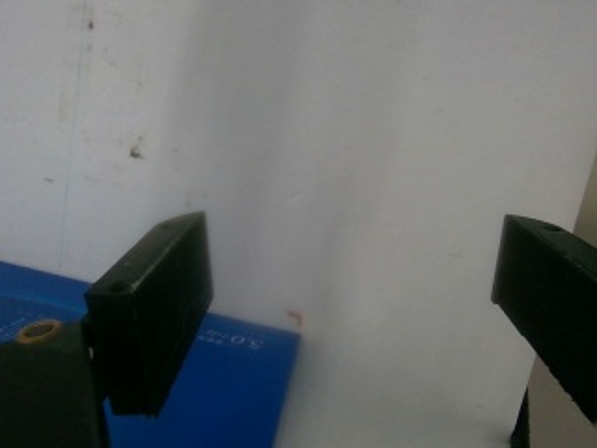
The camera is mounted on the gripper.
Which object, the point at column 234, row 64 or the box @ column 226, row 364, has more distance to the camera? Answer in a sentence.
Between the point at column 234, row 64 and the box @ column 226, row 364, the greater distance from the camera belongs to the point at column 234, row 64.
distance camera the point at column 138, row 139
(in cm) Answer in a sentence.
The depth of the point at column 138, row 139 is 23.8 cm.
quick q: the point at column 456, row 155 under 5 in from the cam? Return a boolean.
False
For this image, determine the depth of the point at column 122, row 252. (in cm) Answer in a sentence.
Relative to the camera, the point at column 122, row 252 sits at a depth of 24.7 cm.
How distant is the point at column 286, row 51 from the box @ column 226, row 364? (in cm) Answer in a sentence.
The 3D distance between the box @ column 226, row 364 and the point at column 286, row 51 comes to 16.8 cm.
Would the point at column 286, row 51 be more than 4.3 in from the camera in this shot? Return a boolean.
True
